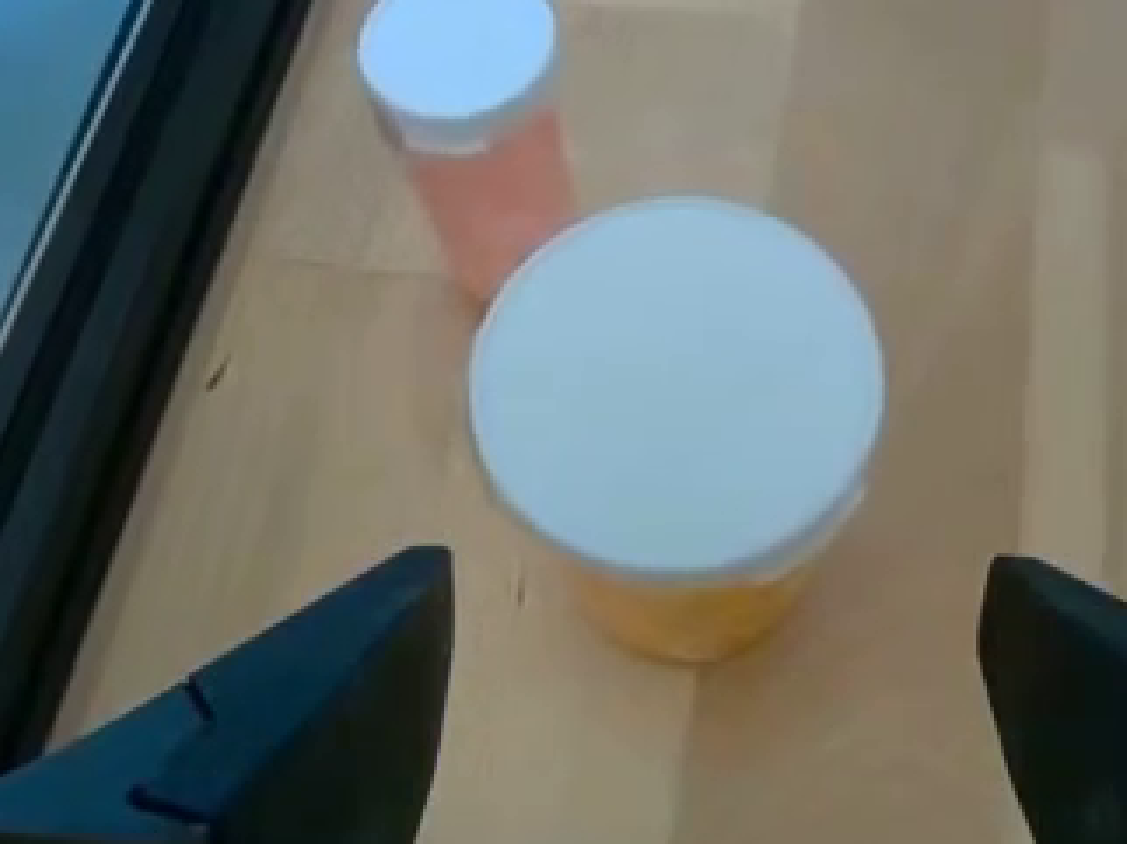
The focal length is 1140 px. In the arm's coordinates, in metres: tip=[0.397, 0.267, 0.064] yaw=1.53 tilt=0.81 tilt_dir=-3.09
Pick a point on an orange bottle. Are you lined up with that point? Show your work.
Orange bottle: pixel (677, 453)
Spot straight below the gripper: (729, 735)
Offset right in the image ≈ -0.005 m
Offset up in the image ≈ 0.017 m
Image right, in the arm's axes = (cos(yaw), sin(yaw)) = (cos(1.53), sin(1.53)) = (0.041, 0.999)
Image up, in the arm's axes = (-sin(yaw), cos(yaw)) = (-0.999, 0.041)
Move = offset right * image right + offset up * image up = -0.005 * (0.041, 0.999) + 0.017 * (-0.999, 0.041) = (-0.017, -0.004) m
Target = tip + move = (0.397, 0.267) + (-0.017, -0.004) = (0.380, 0.263) m
Length of the move = sqrt((-0.017)^2 + (-0.004)^2) = 0.017 m
Lined up (within 0.02 m)? 0.017 < 0.02, so yes
